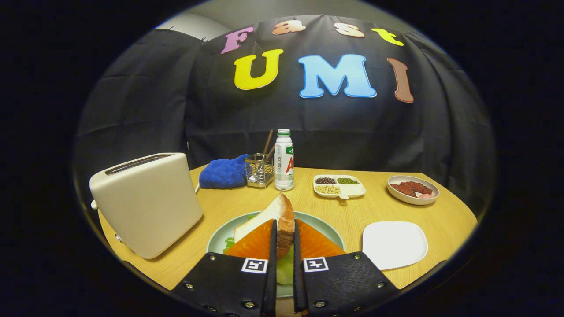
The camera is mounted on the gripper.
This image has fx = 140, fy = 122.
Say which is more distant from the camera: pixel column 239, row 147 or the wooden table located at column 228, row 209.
pixel column 239, row 147
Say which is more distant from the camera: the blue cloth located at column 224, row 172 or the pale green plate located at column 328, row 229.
blue cloth
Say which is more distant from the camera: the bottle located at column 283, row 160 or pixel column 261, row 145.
pixel column 261, row 145
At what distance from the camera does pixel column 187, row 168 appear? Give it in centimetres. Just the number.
22.5
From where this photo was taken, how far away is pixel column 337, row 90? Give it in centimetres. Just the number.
53.6
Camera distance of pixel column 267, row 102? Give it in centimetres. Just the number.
65.9
